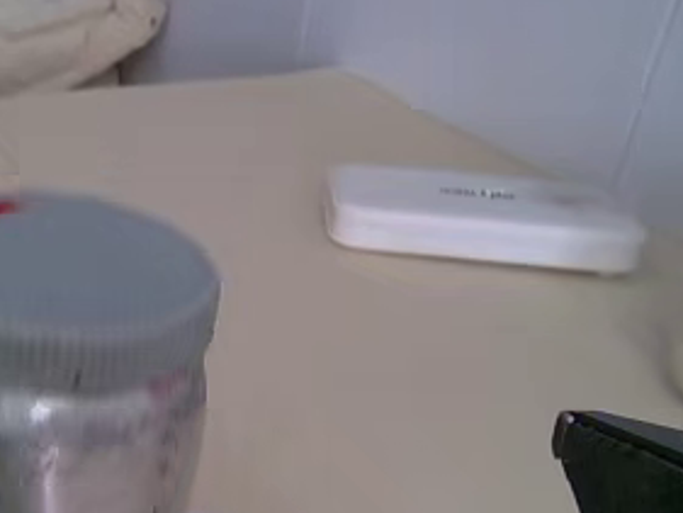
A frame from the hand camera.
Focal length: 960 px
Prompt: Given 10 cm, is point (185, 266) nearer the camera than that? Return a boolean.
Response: false

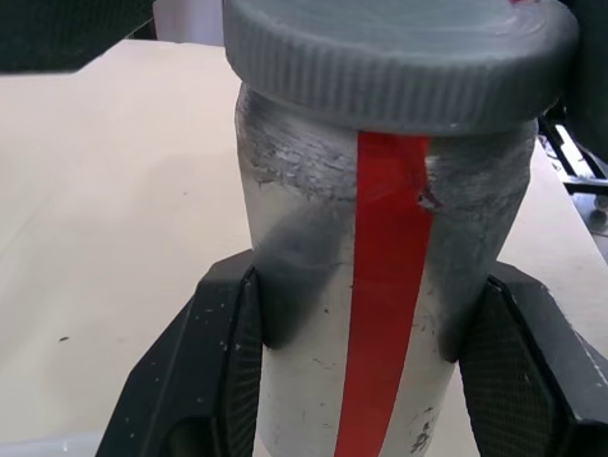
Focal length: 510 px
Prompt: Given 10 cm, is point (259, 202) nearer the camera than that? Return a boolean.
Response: true

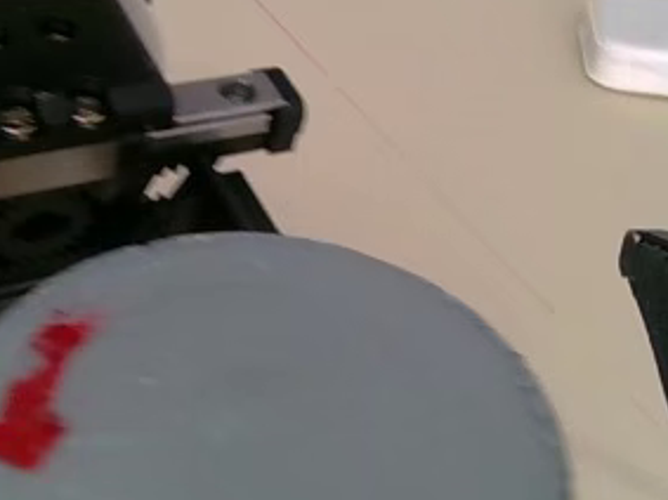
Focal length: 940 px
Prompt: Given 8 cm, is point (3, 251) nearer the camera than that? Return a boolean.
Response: false

